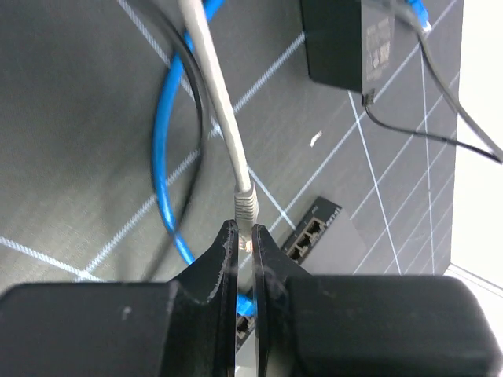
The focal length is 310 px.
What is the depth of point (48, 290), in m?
0.03
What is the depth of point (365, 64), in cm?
17.7
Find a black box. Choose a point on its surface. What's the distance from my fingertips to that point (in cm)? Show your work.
Where the fingertips would meet: pixel (245, 228), depth ≈ 14.9 cm
Black box: pixel (348, 33), depth ≈ 17.1 cm
Forward = object depth - fingertip depth = 17.1 - 14.9 = 2.2 cm
Right of the fingertips ≈ 5.7 cm
Down from the fingertips ≈ -10.6 cm
Total distance = sqrt(forward^2 + right^2 + down^2) = sqrt(2.2^2 + 5.7^2 + (-10.6)^2) = 12.2 cm
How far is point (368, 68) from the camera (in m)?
0.18
